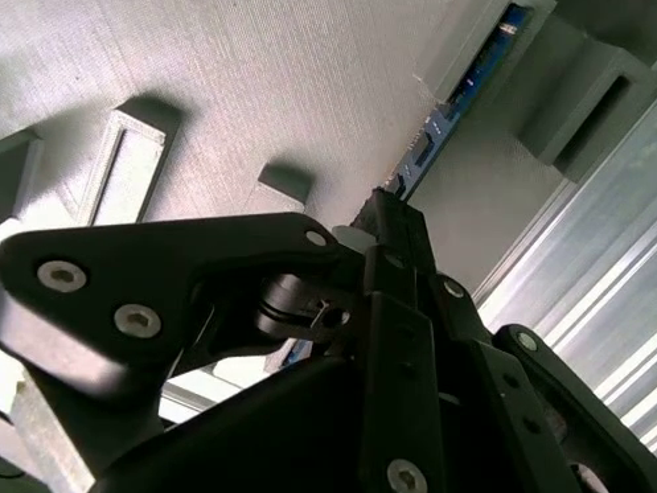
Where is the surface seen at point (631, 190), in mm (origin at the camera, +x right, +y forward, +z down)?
(107, 179, -20)

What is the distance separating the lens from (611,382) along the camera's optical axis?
22.0cm

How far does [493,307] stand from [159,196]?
13.2 centimetres

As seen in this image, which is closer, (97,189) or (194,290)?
(194,290)

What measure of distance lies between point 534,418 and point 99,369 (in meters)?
0.069

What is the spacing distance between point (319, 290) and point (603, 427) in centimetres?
6.4

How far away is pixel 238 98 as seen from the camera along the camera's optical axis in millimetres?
167

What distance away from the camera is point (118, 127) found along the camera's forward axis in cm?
16.1

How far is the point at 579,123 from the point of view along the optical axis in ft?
0.464

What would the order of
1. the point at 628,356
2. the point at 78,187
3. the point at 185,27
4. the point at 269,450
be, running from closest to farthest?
the point at 269,450 → the point at 185,27 → the point at 78,187 → the point at 628,356

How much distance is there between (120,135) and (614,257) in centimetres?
17.7

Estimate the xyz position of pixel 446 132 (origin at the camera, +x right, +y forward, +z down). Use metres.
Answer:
(0.034, 0.150, -0.033)

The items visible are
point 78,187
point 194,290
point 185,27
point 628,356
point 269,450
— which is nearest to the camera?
point 269,450

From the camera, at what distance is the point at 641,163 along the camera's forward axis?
0.175 m

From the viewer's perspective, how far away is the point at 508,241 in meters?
0.186

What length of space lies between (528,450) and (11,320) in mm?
76

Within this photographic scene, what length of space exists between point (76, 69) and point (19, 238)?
0.106m

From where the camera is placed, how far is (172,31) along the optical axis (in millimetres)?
158

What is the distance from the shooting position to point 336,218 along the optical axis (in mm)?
186

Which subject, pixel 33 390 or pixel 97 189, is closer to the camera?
pixel 33 390

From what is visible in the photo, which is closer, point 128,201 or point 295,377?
point 295,377

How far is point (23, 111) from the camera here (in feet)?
0.568

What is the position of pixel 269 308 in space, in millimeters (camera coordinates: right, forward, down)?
(-12, 112, 13)
